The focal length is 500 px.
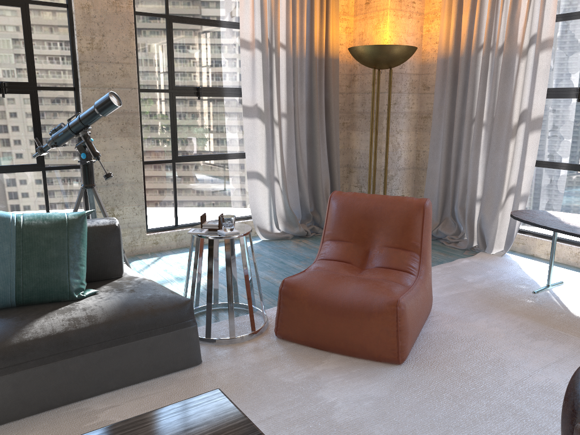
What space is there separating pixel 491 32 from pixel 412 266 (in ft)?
8.58

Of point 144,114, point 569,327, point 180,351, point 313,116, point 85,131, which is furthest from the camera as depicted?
point 313,116

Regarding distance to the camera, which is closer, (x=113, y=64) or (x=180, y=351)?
(x=180, y=351)

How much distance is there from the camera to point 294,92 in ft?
16.2

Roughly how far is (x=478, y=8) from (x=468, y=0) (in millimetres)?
165

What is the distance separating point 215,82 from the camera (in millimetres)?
4706

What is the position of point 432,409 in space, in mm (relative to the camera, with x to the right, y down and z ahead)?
(634, 854, 2237)

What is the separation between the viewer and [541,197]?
4.50m

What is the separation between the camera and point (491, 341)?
2865mm

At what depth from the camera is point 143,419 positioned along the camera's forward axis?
164 cm

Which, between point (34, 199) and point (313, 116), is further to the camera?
point (313, 116)

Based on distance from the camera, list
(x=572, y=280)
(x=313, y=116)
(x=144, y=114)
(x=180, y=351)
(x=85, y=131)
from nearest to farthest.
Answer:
(x=180, y=351) → (x=85, y=131) → (x=572, y=280) → (x=144, y=114) → (x=313, y=116)

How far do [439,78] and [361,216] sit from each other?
97.4 inches

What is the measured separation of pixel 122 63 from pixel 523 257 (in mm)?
3859

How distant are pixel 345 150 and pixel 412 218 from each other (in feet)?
8.91

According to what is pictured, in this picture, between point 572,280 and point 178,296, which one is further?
point 572,280

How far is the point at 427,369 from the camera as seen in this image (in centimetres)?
257

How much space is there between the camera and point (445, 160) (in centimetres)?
494

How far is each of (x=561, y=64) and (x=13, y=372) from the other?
14.7 feet

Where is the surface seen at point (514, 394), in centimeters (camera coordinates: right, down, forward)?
(105, 83, 236)

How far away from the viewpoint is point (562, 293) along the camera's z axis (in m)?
3.62

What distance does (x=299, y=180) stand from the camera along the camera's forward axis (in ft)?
16.6

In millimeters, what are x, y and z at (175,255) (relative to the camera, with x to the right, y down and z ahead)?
(-1025, 342, 4489)
